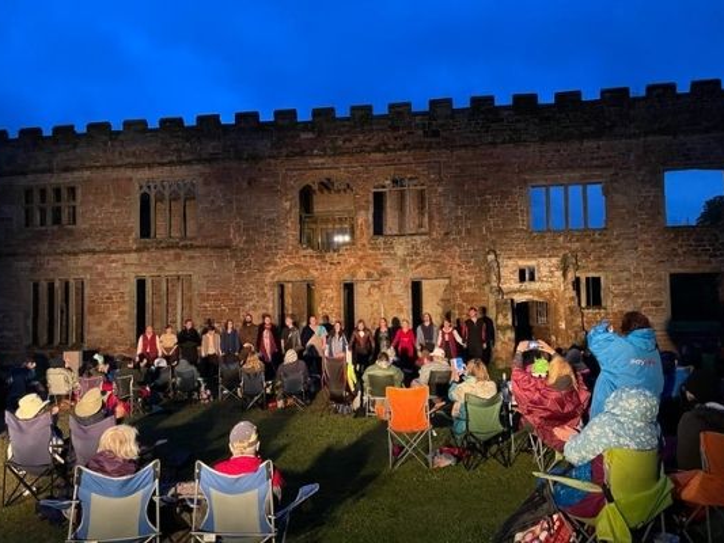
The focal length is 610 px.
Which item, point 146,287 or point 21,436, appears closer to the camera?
point 21,436

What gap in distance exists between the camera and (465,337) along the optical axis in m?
14.3

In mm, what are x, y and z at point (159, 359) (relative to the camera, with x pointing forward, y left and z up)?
(12430, 4134, -1789)

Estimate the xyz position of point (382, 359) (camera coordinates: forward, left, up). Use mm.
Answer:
(9558, -316, -1363)

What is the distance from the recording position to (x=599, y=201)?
16.2 m

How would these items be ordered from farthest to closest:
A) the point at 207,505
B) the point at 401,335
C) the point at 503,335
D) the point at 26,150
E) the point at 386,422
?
the point at 26,150 > the point at 503,335 > the point at 401,335 > the point at 386,422 > the point at 207,505

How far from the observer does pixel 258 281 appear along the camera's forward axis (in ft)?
56.5

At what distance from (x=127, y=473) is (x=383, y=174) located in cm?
1301

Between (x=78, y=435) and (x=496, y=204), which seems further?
(x=496, y=204)

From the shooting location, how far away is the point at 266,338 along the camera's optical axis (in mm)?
13420

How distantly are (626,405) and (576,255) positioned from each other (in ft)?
40.9

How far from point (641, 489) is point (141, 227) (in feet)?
56.0

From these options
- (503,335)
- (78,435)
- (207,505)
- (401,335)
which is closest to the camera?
(207,505)

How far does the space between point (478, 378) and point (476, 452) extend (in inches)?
35.6

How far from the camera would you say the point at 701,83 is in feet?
50.8

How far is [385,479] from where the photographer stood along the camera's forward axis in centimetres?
668

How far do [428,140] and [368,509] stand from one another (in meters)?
12.5

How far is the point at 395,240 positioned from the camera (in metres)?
16.8

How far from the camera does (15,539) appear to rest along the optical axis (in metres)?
5.31

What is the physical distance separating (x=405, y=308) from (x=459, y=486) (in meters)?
10.3

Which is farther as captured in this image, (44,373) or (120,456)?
(44,373)

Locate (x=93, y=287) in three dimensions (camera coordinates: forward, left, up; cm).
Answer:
(1779, 788, -46)

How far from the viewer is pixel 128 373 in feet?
35.9
